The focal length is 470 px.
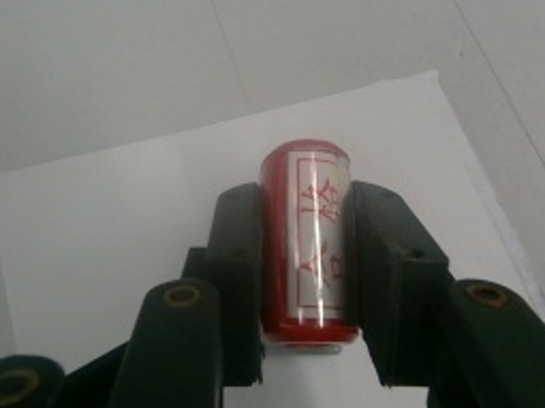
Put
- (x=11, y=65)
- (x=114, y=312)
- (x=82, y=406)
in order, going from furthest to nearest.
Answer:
(x=11, y=65), (x=114, y=312), (x=82, y=406)

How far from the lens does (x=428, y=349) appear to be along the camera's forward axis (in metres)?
0.076

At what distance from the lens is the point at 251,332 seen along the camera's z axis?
3.02 inches

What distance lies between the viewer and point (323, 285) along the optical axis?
87 mm

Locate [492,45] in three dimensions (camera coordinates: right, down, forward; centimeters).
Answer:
(8.3, -6.0, 17.6)

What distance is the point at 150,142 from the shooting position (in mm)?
150

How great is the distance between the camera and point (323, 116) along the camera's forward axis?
158mm

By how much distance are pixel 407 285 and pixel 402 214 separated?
0.019m

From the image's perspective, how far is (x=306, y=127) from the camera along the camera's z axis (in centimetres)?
15.7

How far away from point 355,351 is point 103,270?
7.7 cm

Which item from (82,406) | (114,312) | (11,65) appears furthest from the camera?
(11,65)

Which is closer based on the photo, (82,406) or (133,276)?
(82,406)

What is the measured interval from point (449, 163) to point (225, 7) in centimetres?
9.8

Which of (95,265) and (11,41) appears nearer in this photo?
(95,265)

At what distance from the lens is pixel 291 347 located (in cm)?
9.3

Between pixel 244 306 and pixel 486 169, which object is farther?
pixel 486 169

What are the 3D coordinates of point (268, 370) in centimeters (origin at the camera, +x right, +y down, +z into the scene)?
(-0.1, 4.7, 13.1)

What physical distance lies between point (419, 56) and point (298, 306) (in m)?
0.123

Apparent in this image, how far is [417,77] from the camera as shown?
167 millimetres

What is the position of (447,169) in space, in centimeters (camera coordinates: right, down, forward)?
(5.9, -1.1, 15.6)

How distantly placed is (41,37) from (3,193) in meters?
0.058

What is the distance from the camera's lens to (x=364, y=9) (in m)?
0.176

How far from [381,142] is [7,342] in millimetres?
129
